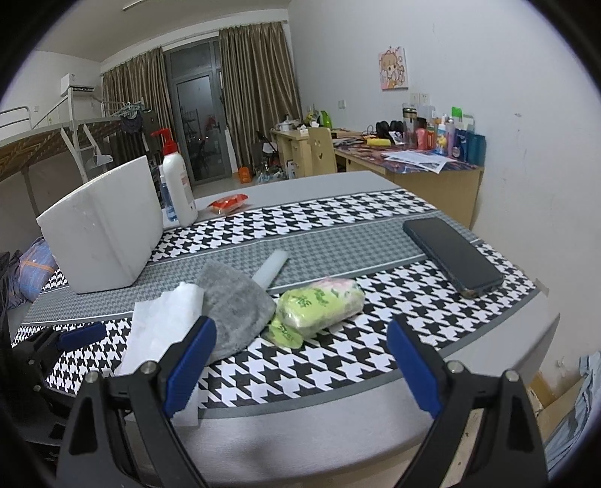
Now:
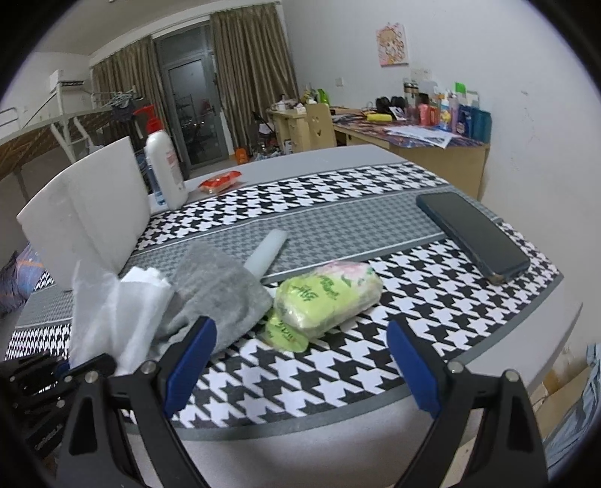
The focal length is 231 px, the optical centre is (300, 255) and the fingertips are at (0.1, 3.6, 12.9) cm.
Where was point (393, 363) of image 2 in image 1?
[371, 359]
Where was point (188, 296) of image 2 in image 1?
[208, 307]
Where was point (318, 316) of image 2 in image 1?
[311, 318]
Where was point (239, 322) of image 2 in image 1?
[253, 325]
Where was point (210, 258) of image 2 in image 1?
[224, 274]
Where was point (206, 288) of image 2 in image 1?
[224, 300]
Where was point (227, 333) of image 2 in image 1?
[245, 335]
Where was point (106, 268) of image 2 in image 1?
[125, 277]
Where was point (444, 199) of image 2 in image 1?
[427, 224]
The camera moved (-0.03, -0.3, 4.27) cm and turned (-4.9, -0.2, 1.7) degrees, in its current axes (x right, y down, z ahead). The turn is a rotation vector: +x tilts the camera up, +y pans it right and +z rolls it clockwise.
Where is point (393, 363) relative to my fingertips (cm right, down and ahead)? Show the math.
Match in image 1: (371, 359)
Lens distortion: too large to triangulate
Estimated depth ≈ 12.9 cm
Right of the camera ≈ 6.0 cm
Down from the camera ≈ 7.0 cm
From the fingertips = (right, down, depth) − fingertips = (6.0, 7.0, 12.9) − (0.1, 3.6, 12.9) = (5.9, 3.4, 0.0) cm
Between the fingers? no
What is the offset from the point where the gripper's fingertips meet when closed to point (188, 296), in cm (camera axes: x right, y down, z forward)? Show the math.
Match in image 1: (208, 307)
Lens distortion: too large to triangulate
Estimated depth ≈ 15.0 cm
Right of the camera ≈ -8.1 cm
Down from the camera ≈ 2.9 cm
From the fingertips = (right, down, depth) − fingertips = (-8.1, 2.9, 15.0) − (0.1, 3.6, 12.9) = (-8.2, -0.7, 2.1) cm
Between the fingers? no
